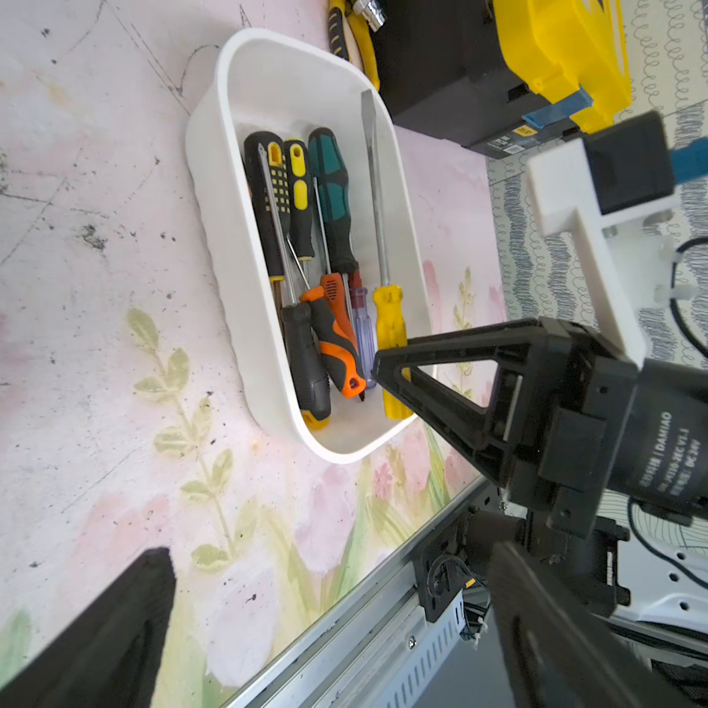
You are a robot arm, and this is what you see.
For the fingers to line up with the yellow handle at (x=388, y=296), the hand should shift thirty millimetres to the right.
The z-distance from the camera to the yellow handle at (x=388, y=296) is two hundred eleven millimetres.
